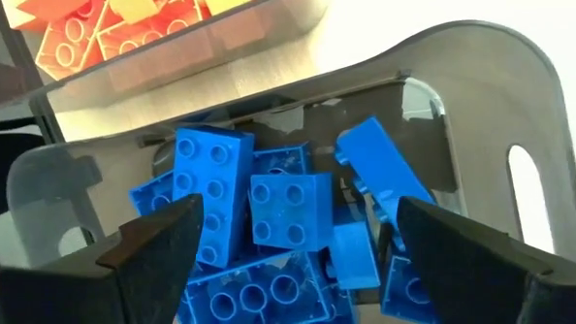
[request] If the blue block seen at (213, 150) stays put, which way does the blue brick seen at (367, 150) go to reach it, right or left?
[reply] Left.
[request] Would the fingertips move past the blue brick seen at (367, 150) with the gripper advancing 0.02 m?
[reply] No.
